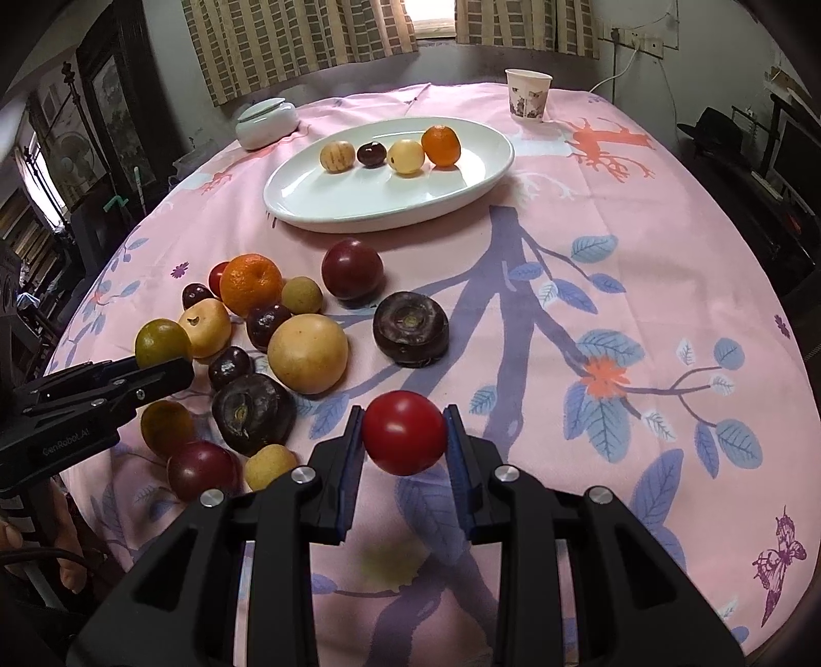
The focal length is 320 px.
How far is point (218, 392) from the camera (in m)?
0.159
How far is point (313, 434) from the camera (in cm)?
15.7
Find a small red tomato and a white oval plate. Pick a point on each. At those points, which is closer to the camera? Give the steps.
Small red tomato: pixel (403, 427), depth ≈ 10.0 cm
White oval plate: pixel (357, 200), depth ≈ 28.0 cm
Depths: 10.0 < 28.0
Closer: small red tomato
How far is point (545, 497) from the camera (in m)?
0.064
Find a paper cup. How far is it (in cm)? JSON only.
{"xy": [528, 89], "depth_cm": 33.0}
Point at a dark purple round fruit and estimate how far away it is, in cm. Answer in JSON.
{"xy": [263, 320], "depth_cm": 18.3}
